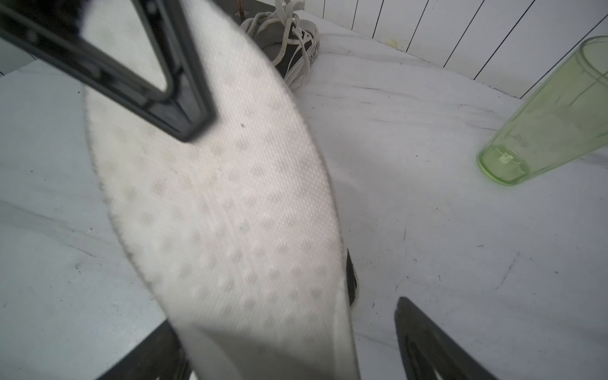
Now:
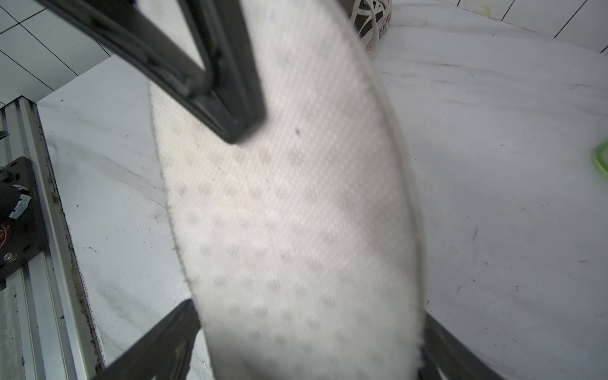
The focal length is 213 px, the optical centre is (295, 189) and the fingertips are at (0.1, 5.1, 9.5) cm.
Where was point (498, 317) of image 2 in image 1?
[428, 306]
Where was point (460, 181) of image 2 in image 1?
[389, 190]
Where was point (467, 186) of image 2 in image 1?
[394, 193]
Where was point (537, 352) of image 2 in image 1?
[459, 329]
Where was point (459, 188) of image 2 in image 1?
[388, 196]
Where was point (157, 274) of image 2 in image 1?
[81, 336]
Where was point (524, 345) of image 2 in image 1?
[449, 326]
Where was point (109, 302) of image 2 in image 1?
out of view
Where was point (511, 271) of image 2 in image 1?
[433, 263]
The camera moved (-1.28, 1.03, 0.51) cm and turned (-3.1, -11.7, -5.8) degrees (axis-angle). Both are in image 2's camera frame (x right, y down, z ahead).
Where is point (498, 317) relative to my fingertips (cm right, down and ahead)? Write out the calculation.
In image 1: (428, 306)
Lens distortion: small
Without the rotation = (428, 306) rotated by (3.1, 11.7, 5.8) degrees = (478, 325)
Disparity in x = 478 - 498 = -20 px
Pixels from centre = 478 - 295 = 183 px
Depth = (focal length × move right - pixels from centre × move ahead) / disparity = (213 × (-1.28) - 183 × 0.51) / (-20) = (-272.64 - 93.33) / (-20) = -365.97 / (-20) = 18.3 cm
Right of the camera ≈ 17.5 cm
Down from the camera ≈ 10.3 cm
Offset = (right, down, depth) - fingertips = (17.5, 10.3, 18.3) - (0.1, 5.1, 9.5) = (17.4, 5.2, 8.8) cm
Between the fingers? no
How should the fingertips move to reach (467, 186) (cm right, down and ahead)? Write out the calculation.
In image 1: (394, 193)
Lens distortion: small, but non-square pixels can throw off triangulation
Depth ≈ 24.9 cm
Right of the camera = (x - centre x) × depth / focal length = (467 - 295) × 24.9 / 213 = 20.1 cm
Down from the camera = (y - centre y) × depth / focal length = (186 - 189) × 24.9 / 213 = -0.4 cm
Offset = (right, down, depth) - fingertips = (20.1, -0.4, 24.9) - (0.1, 5.1, 9.5) = (20.0, -5.5, 15.4) cm
Between the fingers? no
